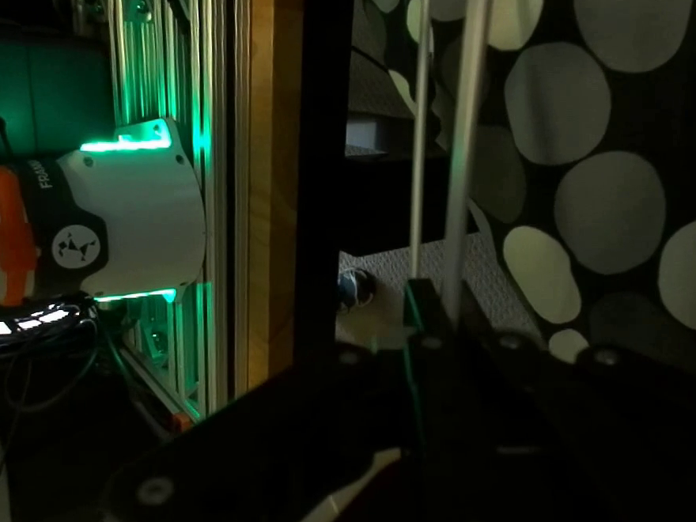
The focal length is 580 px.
Operator: How far is the point at column 499, row 37 from me, looking through this camera (m)?
Robot: Somewhere near 0.283 meters.
Operator: Tell me the distance from the viewpoint to the point at column 568, row 67. Answer in m.
Robot: The depth is 0.266 meters.
Operator: The point at column 380, row 268 closer than 0.9 meters to the lens?
Robot: No.
